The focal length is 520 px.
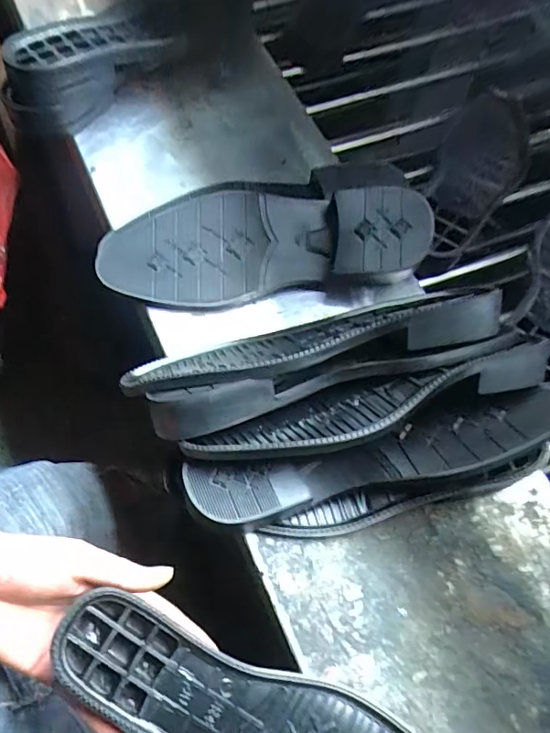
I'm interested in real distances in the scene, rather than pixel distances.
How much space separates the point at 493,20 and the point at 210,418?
751 mm

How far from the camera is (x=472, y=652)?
338 mm

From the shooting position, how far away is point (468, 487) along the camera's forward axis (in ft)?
1.217

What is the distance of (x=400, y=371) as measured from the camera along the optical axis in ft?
1.217

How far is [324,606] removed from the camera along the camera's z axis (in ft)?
1.114

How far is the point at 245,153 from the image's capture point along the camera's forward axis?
55.7 cm

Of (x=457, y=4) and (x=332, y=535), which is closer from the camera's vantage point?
(x=332, y=535)

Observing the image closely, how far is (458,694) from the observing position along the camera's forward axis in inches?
12.70

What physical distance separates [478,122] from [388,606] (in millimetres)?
580

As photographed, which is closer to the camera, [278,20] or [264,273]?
[264,273]

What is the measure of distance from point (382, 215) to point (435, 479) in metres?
0.230

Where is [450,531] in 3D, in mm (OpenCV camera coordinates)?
(127, 123, 380)

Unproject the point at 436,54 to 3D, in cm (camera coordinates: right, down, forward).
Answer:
(21.3, -41.4, 85.3)

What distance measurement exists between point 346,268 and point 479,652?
31.0cm

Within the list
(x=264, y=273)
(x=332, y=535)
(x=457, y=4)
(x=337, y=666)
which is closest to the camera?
(x=337, y=666)

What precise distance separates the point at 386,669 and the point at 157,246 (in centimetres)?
37.7

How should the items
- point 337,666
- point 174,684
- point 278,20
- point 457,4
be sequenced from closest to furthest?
1. point 174,684
2. point 337,666
3. point 278,20
4. point 457,4

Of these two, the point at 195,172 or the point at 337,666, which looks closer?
the point at 337,666

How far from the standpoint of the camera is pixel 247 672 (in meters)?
0.301

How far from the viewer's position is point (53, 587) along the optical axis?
294 mm

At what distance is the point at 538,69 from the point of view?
35.67 inches

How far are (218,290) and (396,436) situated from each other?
195mm

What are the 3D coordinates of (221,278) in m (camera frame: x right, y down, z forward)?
(-0.049, -0.069, 0.463)
